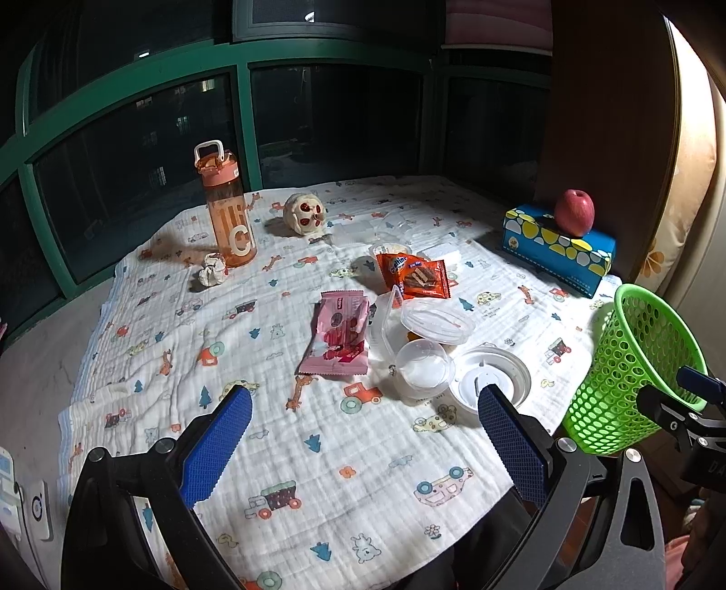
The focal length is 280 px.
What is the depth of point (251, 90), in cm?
47.6
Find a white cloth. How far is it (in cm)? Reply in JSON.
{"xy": [345, 459], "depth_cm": 23.1}
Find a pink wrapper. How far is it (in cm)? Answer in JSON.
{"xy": [338, 338], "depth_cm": 33.1}
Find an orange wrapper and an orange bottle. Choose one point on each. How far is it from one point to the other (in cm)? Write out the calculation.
Orange wrapper: pixel (415, 275), depth ≈ 40.2 cm
Orange bottle: pixel (227, 207), depth ≈ 41.4 cm
Gap across the image ≈ 33.1 cm
Depth gap = 41.4 - 40.2 = 1.2 cm
Total distance = sqrt(gap across the image^2 + depth gap^2) = sqrt(33.1^2 + 1.2^2) = 33.1 cm
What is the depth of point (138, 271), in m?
0.490
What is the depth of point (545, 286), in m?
0.416
